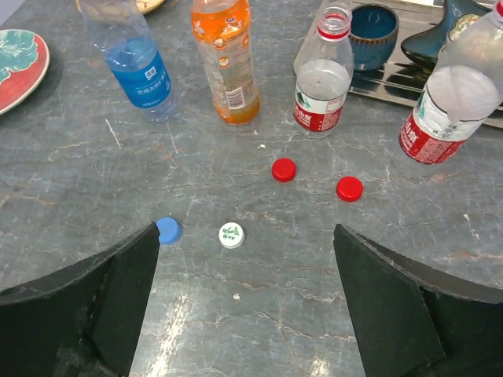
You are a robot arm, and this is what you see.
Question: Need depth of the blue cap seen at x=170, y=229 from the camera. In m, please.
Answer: 0.380 metres.

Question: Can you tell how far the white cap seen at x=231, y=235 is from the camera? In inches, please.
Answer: 14.6 inches.

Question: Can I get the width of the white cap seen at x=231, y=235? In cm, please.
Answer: 3.1 centimetres.

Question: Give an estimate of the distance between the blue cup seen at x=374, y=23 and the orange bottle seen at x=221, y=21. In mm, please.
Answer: 275 millimetres.

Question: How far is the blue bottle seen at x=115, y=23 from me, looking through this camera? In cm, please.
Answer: 32.5 centimetres.

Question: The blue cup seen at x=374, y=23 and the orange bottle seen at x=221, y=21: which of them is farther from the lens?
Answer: The blue cup.

